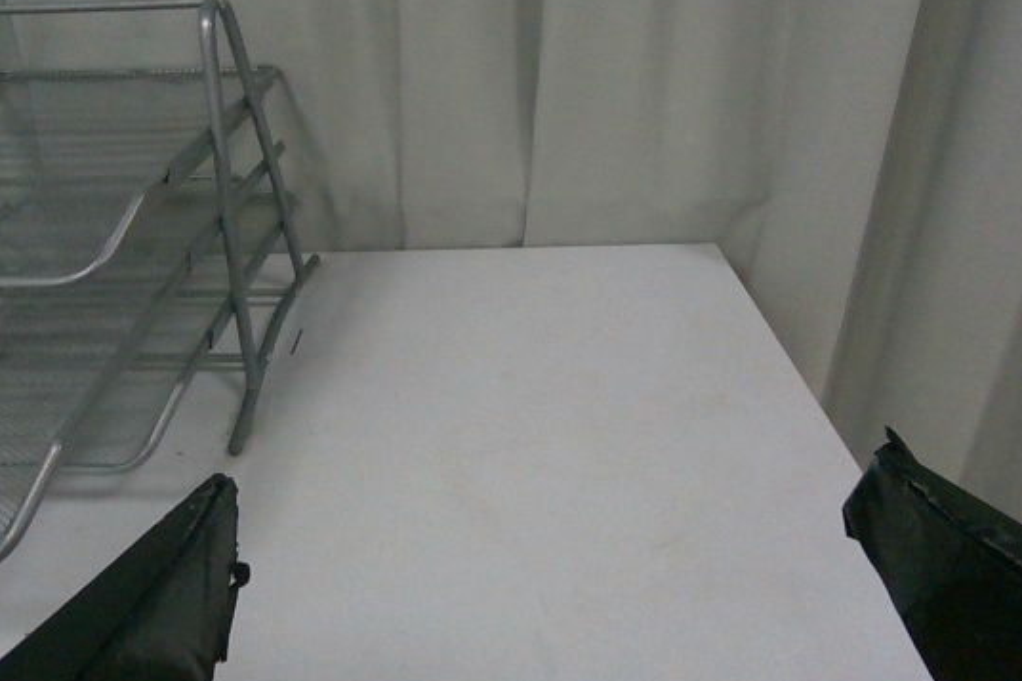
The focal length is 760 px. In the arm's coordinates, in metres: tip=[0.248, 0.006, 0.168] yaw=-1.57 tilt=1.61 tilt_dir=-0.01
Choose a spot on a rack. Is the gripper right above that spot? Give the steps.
Rack: pixel (218, 184)
Going straight down, the gripper lands: below the image
Gap right in the image ≈ -0.159 m
Gap up in the image ≈ 0.376 m
Image right, in the arm's axes = (cos(yaw), sin(yaw)) = (cos(-1.57), sin(-1.57)) = (0.001, -1.000)
Image up, in the arm's axes = (-sin(yaw), cos(yaw)) = (1.000, 0.001)
Move = gap right × image right + gap up × image up = -0.159 × (0.001, -1.000) + 0.376 × (1.000, 0.001) = (0.376, 0.159) m
New position = tip + move = (0.248, 0.006) + (0.376, 0.159) = (0.624, 0.165) m
Distance to move = √(0.376² + 0.159²) = 0.408 m
Lined up (within 0.02 m)? 0.408 ≥ 0.02, so no
